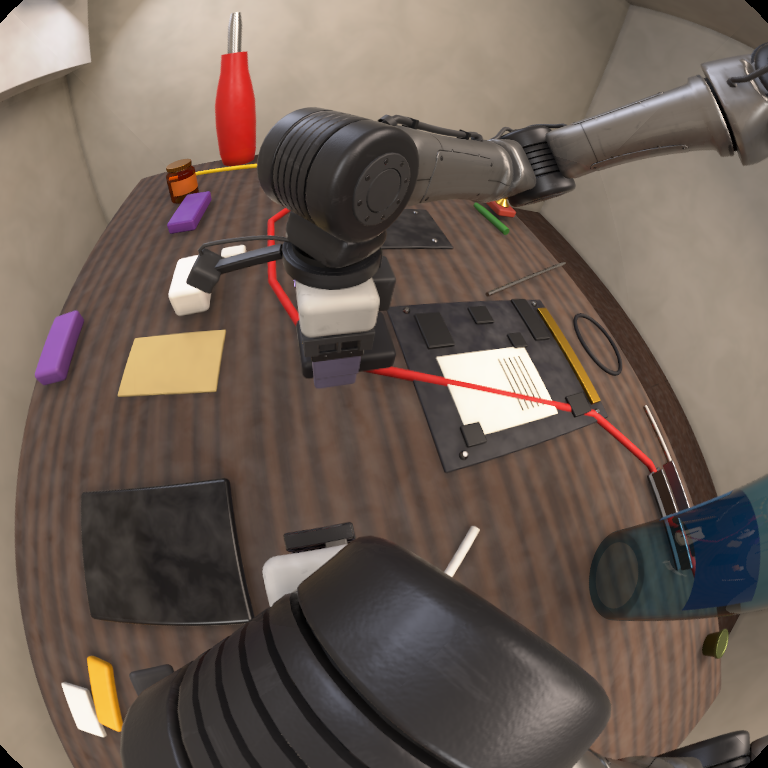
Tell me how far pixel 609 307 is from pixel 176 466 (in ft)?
9.533

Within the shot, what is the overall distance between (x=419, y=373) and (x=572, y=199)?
3119mm

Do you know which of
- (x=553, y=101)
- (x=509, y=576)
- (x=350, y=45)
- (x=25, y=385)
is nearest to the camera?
(x=509, y=576)

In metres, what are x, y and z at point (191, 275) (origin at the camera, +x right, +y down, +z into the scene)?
(-0.142, -0.080, 0.195)

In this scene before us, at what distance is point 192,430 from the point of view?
45.9 centimetres

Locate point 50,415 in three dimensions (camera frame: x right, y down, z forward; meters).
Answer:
(-0.697, 0.066, 0.398)

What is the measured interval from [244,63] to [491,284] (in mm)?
1214

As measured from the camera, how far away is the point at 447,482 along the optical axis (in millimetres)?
485

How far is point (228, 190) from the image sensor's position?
2.866 ft

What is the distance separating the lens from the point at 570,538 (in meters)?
0.455

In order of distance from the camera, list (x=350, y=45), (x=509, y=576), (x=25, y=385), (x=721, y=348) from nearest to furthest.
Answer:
(x=509, y=576)
(x=25, y=385)
(x=350, y=45)
(x=721, y=348)

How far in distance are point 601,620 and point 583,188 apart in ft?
10.820

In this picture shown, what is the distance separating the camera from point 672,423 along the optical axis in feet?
5.297

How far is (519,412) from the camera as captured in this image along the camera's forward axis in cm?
56.2

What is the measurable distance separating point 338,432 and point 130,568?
411mm

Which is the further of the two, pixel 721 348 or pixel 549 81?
pixel 549 81

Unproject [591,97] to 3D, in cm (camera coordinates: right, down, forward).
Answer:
(191.4, -264.3, 160.6)

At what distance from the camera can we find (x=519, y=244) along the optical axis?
92.5 centimetres

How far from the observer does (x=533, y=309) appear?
73.7 centimetres

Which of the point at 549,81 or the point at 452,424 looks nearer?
the point at 452,424

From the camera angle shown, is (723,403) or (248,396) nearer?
(248,396)

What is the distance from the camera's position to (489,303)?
71.4 cm

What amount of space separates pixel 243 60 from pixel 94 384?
1.194m
